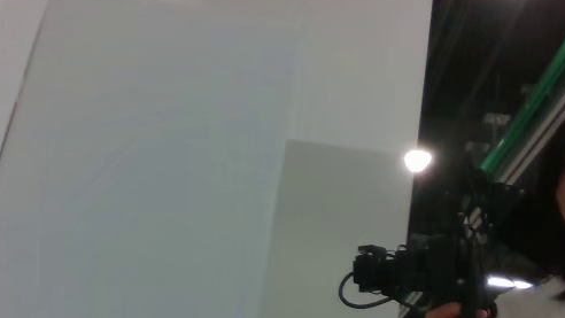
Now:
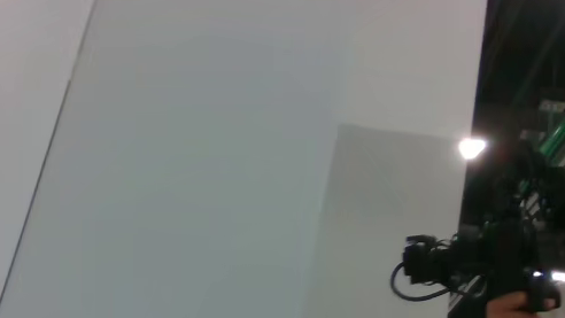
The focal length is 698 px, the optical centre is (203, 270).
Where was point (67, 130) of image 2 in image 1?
[16, 145]
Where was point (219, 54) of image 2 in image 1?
[169, 71]
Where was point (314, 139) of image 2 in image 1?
[262, 155]
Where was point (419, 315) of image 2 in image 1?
out of view
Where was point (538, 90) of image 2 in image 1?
[481, 103]
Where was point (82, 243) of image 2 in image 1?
[31, 259]
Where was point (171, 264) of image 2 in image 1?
[122, 279]
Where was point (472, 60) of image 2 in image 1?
[416, 76]
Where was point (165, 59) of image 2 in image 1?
[115, 75]
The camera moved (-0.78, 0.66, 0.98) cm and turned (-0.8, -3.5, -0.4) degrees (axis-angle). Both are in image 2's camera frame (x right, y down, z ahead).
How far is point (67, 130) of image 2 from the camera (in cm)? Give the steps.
Match in image 1: (16, 145)
Lens distortion: small
Corrected for the turn = (16, 145) rotated by (0.8, 3.5, 0.4) degrees = (61, 136)
Parallax in x = 61 - 67 = -6 px, too small to triangulate
Estimated depth ≈ 92.4 cm
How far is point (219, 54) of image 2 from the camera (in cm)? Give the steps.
Match in image 1: (169, 71)
Lens distortion: small
Corrected for the turn = (169, 71) rotated by (0.8, 3.5, 0.4) degrees = (213, 61)
Parallax in y = 61 - 54 = 7 px, too small to triangulate
Estimated depth ≈ 96.9 cm
